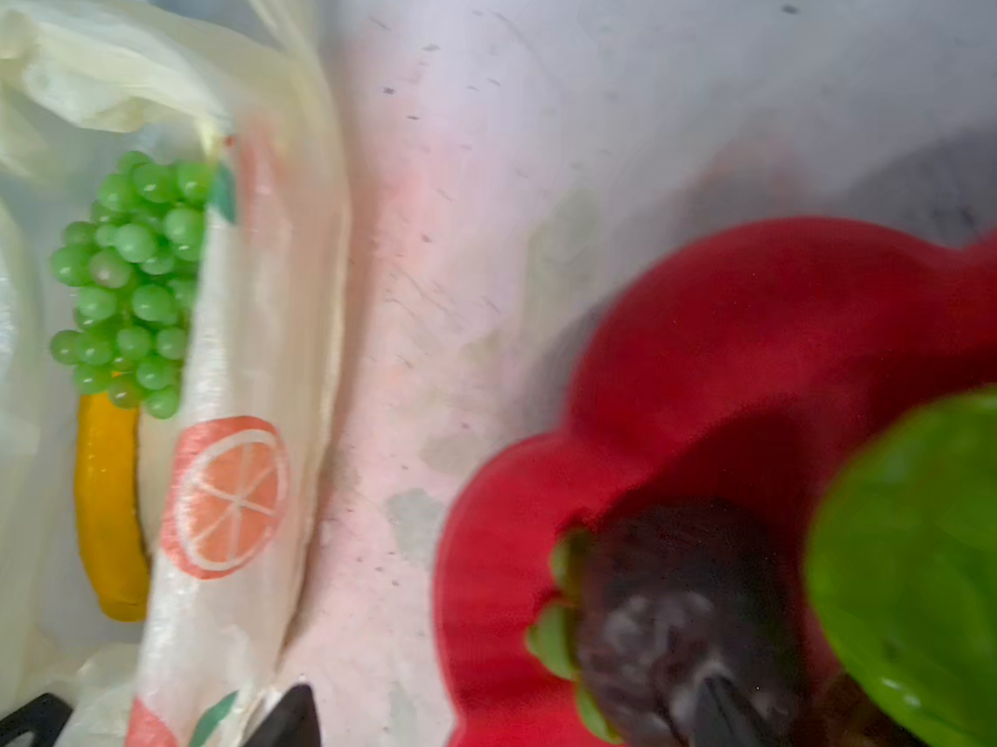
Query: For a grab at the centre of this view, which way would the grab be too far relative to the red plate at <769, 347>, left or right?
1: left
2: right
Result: 1
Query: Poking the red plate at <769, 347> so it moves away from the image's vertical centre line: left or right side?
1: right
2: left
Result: 2
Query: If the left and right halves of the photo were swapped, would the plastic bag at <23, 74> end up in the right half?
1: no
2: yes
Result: 2
